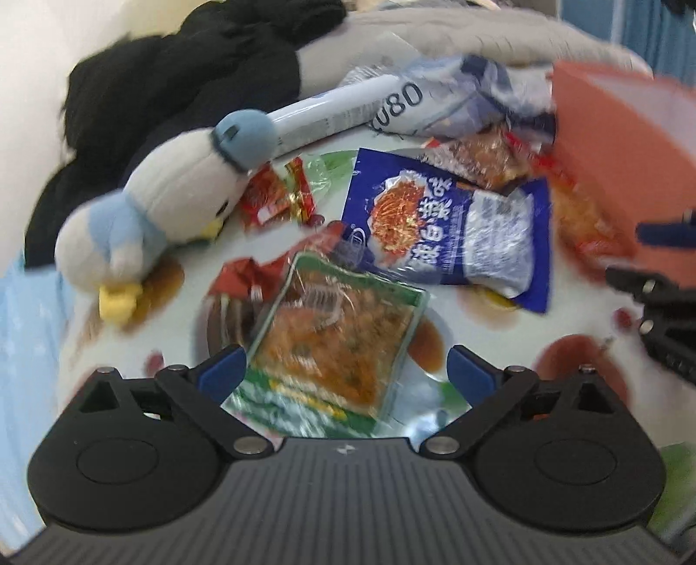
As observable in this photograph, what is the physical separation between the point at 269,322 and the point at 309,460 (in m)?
0.162

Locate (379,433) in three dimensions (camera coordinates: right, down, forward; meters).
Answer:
(0.020, 0.097, 0.180)

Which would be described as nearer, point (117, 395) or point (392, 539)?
point (392, 539)

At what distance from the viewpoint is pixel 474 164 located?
26.8cm

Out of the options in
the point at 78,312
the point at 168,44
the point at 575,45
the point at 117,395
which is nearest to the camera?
the point at 117,395

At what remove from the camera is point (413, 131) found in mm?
360

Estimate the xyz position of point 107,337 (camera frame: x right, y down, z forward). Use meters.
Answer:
(-0.247, 0.066, 0.265)

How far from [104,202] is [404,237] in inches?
10.72

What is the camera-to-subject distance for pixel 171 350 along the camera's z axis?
24.4 cm

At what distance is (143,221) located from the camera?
24.7 centimetres

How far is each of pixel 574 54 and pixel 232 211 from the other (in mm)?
803

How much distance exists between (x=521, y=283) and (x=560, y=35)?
755 mm

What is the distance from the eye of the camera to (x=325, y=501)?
0.045 meters

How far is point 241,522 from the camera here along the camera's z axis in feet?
0.126

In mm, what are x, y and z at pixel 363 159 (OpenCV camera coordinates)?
(14, -98, 271)

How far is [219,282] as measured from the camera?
0.222m

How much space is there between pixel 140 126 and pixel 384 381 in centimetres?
48.7

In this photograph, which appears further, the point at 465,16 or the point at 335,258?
the point at 465,16

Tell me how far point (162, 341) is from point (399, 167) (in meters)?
0.259

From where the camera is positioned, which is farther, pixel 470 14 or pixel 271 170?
pixel 470 14

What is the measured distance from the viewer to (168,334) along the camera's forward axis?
0.256 metres

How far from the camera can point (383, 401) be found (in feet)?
0.613

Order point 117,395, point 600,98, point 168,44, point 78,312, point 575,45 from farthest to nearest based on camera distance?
1. point 575,45
2. point 168,44
3. point 78,312
4. point 600,98
5. point 117,395
